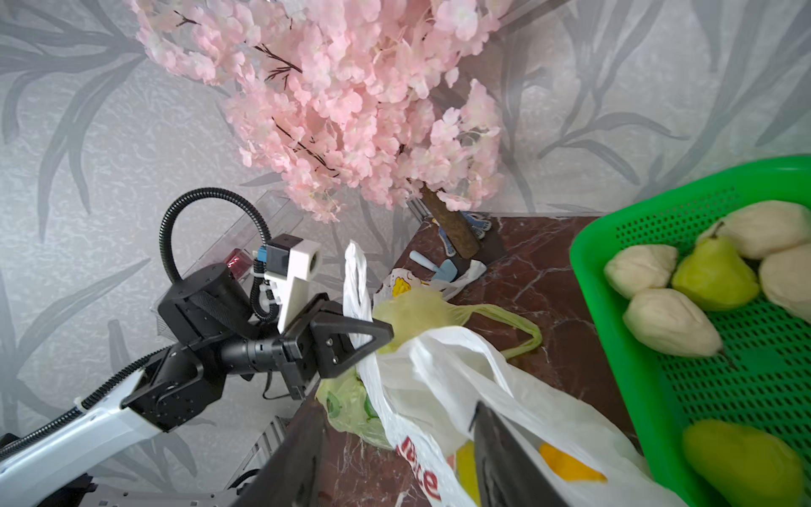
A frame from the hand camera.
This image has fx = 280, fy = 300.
Sideways, where's the green pear near (714, 277) compared to the fingertips? (in cm) Return JSON. Positive means right.

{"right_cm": 37.4}

Along the approach axis, how far is the green pear near (714, 277) ahead of the jaws? (in cm) Return JSON.

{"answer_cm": 23.0}

